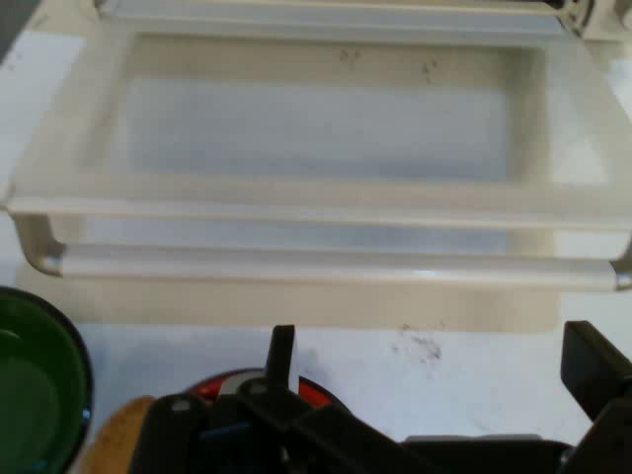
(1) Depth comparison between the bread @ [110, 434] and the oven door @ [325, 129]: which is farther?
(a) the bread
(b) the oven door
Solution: (b)
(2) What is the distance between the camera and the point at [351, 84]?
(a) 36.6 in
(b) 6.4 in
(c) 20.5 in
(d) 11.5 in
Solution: (c)
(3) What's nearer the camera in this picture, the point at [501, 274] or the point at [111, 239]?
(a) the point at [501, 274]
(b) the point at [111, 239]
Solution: (a)
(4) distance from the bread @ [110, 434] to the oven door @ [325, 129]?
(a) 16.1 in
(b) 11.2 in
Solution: (b)
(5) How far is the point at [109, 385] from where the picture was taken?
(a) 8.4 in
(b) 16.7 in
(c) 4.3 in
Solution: (b)
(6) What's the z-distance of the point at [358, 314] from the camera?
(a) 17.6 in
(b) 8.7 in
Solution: (a)
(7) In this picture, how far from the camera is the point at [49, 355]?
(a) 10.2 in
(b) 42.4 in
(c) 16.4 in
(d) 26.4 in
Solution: (c)
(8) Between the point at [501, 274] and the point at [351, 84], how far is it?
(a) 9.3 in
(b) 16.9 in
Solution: (a)
